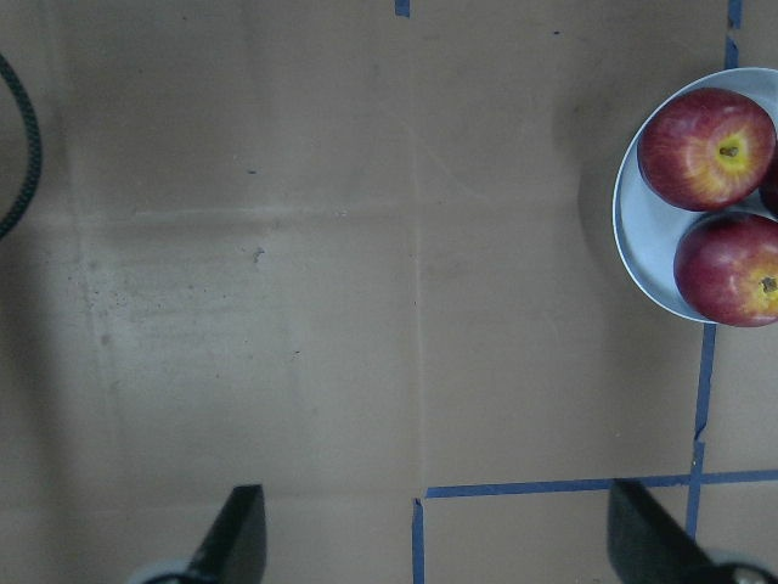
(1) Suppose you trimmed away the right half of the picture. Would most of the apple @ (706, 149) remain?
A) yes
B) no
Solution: B) no
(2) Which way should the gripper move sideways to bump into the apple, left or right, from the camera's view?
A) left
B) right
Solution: B) right
